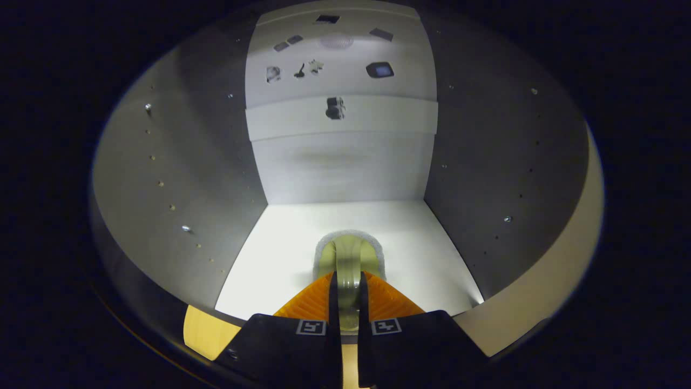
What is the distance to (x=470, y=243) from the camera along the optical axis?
19.6 centimetres

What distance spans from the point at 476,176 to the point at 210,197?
33.8 cm

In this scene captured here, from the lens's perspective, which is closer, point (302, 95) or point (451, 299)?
point (451, 299)

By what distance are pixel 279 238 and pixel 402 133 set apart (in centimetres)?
27.6

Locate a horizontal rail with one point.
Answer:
(388, 116)

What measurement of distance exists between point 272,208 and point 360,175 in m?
0.187

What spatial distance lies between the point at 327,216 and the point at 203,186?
0.682 ft

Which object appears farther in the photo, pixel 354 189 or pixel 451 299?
pixel 354 189

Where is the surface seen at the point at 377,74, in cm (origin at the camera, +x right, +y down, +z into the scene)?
(4.2, -22.6, 20.3)

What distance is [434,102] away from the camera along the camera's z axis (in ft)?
0.741

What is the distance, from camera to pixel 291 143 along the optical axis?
10.66 inches

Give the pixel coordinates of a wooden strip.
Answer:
[203, 329]

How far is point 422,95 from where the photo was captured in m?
0.221

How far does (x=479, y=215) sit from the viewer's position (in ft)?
0.592

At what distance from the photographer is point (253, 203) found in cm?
28.1

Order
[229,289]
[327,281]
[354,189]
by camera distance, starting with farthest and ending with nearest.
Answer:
[354,189] > [229,289] > [327,281]

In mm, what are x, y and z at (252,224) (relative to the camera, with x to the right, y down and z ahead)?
(-171, 47, 273)

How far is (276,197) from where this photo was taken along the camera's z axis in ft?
1.083

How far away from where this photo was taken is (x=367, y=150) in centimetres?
28.2
